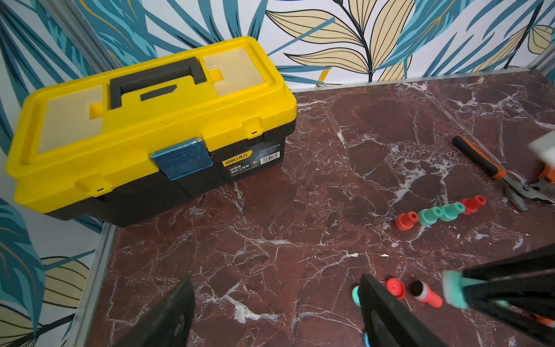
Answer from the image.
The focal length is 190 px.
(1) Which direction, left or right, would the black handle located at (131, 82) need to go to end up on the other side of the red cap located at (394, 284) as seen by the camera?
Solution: Right
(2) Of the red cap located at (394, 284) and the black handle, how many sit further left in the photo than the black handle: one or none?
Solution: None
